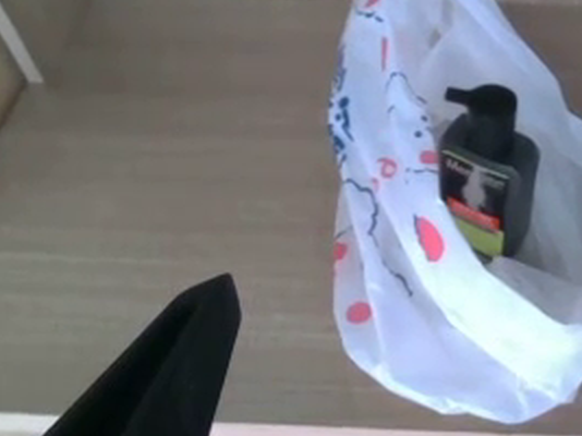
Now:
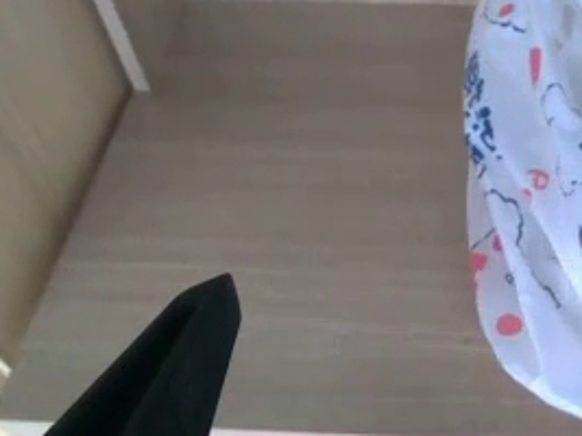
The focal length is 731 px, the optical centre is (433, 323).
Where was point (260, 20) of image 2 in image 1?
[162, 14]
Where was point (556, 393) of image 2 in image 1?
[397, 380]
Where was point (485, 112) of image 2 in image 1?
[344, 102]
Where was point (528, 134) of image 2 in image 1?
[381, 123]
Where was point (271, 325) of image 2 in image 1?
[137, 315]
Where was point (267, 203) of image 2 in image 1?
[147, 195]
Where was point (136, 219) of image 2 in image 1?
[15, 210]
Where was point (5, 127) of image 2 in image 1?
out of view
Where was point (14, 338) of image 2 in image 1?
out of view
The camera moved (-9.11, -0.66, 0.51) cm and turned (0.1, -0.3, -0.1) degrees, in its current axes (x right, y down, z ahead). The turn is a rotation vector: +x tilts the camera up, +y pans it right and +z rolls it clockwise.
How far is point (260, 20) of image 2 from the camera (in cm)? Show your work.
Same point in image 1: (162, 14)
Lens distortion: small
Without the rotation = (162, 14) rotated by (-0.1, 0.3, 0.1) degrees = (167, 16)
Shift in x = 167 − 260 = -93 px
Pixels from centre = 167 − 433 = -266 px
Depth = (focal length × move right − pixels from centre × move ahead) ÷ shift = (731 × (-9.11) − (-266) × 0.51) ÷ (-93) = (-6659.41 − (-135.66)) ÷ (-93) = -6523.75 ÷ (-93) = 70.1 cm
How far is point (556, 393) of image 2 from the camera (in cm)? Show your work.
Same point in image 1: (397, 380)
Lens distortion: small
Without the rotation = (397, 380) rotated by (-0.1, 0.3, 0.1) degrees = (401, 381)
Shift in x = 401 − 556 = -155 px
Pixels from centre = 401 − 433 = -32 px
Depth = (focal length × move right − pixels from centre × move ahead) ÷ shift = (731 × (-9.11) − (-32) × 0.51) ÷ (-155) = (-6659.41 − (-16.32)) ÷ (-155) = -6643.09 ÷ (-155) = 42.9 cm
